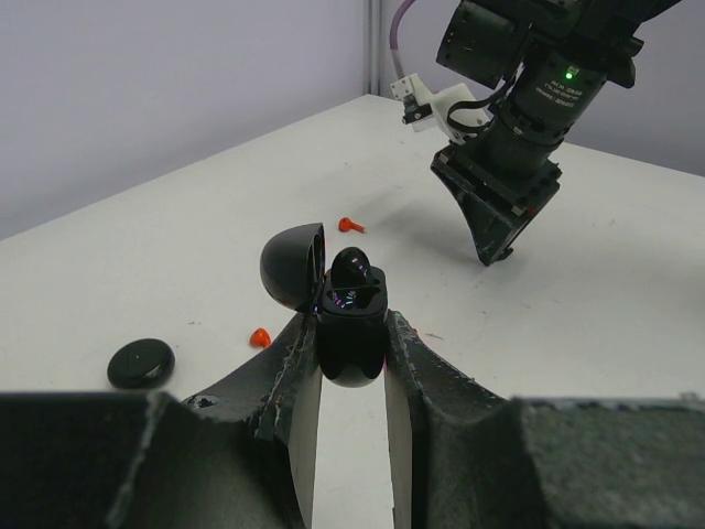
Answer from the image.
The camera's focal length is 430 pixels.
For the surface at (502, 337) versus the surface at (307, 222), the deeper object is the surface at (307, 222).
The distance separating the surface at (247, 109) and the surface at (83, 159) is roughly 266 mm.
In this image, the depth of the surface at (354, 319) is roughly 115 mm.
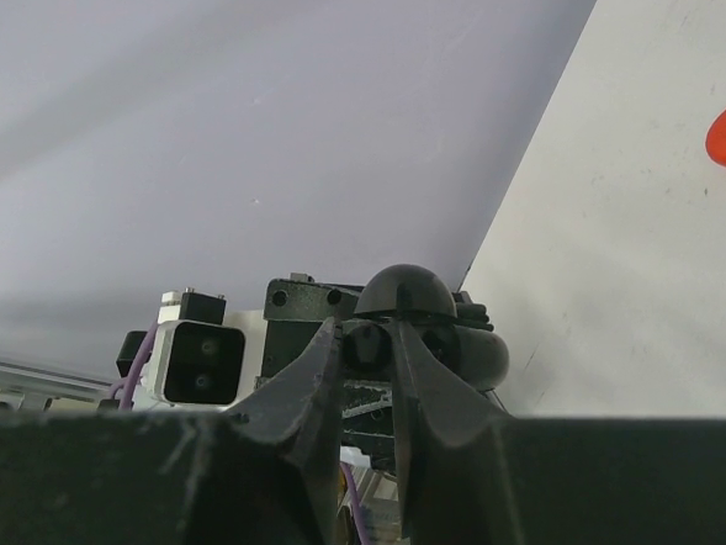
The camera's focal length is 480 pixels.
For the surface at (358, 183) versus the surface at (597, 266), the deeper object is the surface at (358, 183).
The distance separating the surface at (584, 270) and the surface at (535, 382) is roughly 123 mm.
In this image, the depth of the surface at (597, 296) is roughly 435 mm.
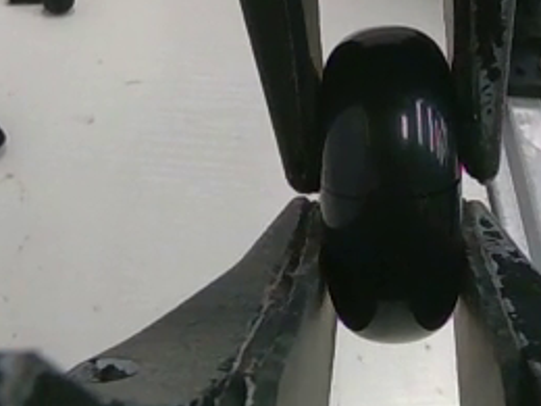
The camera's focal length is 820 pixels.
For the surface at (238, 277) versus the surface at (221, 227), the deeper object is the surface at (221, 227).
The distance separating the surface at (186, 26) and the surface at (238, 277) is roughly 333 mm.
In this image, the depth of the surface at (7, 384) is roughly 38 mm.
